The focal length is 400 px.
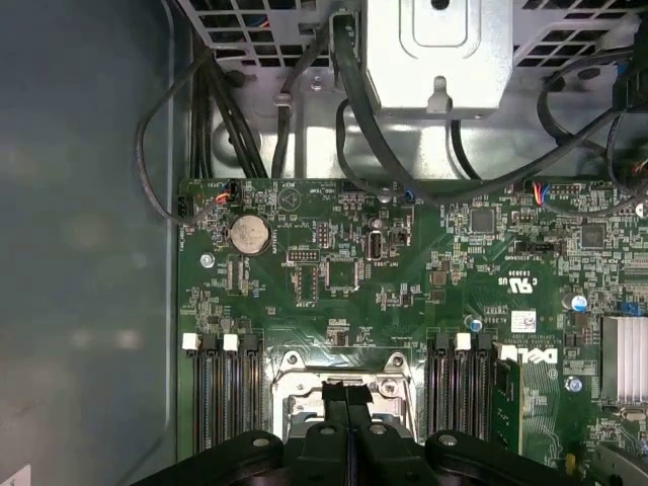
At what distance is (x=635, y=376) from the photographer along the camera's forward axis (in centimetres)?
20.3

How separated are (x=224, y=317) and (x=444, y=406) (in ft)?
0.419

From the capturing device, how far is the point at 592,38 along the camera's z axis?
0.188 metres

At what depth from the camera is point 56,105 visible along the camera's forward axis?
12.6 centimetres

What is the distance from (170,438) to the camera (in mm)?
213

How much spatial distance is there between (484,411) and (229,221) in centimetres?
17.0

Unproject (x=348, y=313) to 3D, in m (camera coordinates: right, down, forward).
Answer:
(0.013, 0.035, 0.216)

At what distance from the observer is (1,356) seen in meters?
0.106

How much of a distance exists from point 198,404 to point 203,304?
0.054m

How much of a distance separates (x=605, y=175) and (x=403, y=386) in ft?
0.538

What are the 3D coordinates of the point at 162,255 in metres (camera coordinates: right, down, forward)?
(-0.083, 0.004, 0.206)

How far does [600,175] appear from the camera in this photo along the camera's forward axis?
0.224 metres

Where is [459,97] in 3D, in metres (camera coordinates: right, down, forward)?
(0.045, -0.050, 0.132)

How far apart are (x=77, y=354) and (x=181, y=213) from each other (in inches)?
3.56

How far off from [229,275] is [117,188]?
75 millimetres

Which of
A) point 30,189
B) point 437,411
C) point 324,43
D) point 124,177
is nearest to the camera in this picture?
point 30,189

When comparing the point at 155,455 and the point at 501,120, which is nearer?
the point at 155,455

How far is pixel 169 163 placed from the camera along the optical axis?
0.692ft

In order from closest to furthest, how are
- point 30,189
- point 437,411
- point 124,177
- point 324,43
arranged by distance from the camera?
1. point 30,189
2. point 124,177
3. point 324,43
4. point 437,411

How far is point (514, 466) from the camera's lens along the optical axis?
0.097 metres

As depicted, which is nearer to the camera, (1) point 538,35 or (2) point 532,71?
(1) point 538,35

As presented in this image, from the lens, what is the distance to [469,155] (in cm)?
22.7

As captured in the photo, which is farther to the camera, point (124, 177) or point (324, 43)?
point (324, 43)
